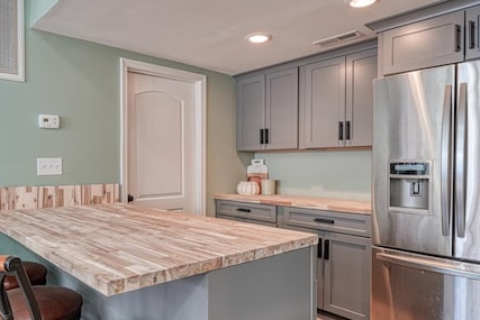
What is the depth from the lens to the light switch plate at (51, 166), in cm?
253.6
